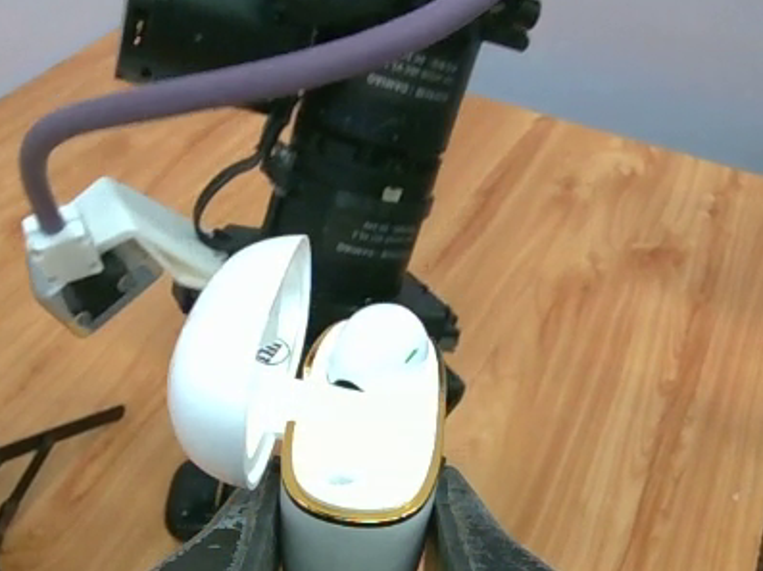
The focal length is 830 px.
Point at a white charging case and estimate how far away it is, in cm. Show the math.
Position in the image: (258, 402)
Edge pixels: (216, 275), (422, 543)
Apparent size = √((422 − 216)² + (543 − 275)²) = 338 px
Physical size ≈ 4.8 cm
Depth = focal length × physical size ÷ apparent size = 830 × 4.8 ÷ 338 = 11.8 cm
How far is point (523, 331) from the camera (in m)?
0.58
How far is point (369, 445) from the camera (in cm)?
12.0
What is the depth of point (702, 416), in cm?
53.1
